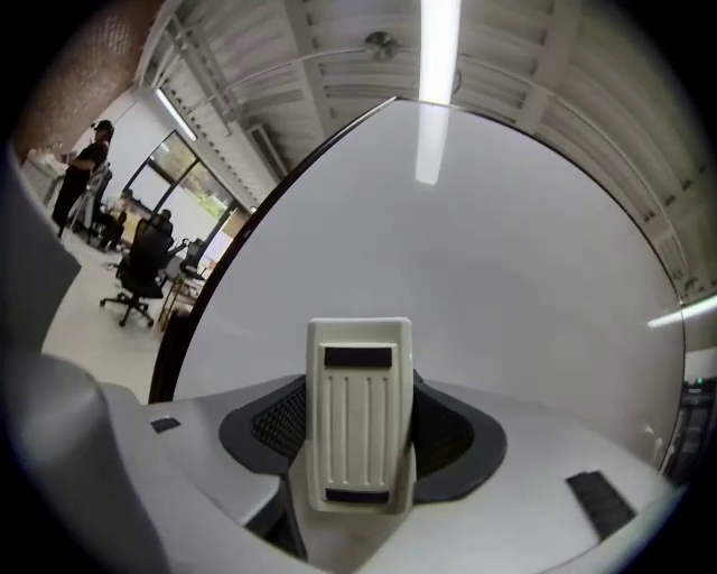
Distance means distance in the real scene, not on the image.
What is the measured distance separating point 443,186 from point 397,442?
200mm

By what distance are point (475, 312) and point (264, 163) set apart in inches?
112.28

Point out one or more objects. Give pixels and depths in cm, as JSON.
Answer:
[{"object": "cream ribbed eraser", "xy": [357, 432], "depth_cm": 6.6}]

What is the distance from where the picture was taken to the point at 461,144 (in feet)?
0.554

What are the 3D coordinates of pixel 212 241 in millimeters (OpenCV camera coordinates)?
(-3293, -1004, 3006)

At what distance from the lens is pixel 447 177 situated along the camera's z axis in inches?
5.76

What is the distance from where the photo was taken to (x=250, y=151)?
170.8cm

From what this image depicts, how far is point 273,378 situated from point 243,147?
9.639 feet

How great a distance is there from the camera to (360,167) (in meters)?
0.165

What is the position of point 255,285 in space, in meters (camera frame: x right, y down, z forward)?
(-0.090, -0.001, 0.133)

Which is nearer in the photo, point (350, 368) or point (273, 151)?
point (350, 368)

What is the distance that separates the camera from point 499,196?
0.431 feet

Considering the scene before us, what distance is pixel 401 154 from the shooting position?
0.549 feet

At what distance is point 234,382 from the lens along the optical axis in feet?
0.356

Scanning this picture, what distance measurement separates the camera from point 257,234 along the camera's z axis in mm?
152

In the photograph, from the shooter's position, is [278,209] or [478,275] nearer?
[478,275]

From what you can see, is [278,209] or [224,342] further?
[278,209]

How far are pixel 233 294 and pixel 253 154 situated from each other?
2.746 meters
